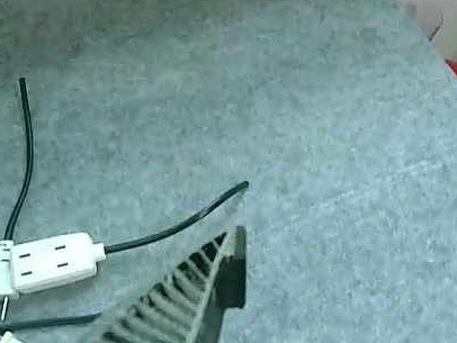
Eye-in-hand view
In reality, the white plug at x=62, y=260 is 3 cm wide.
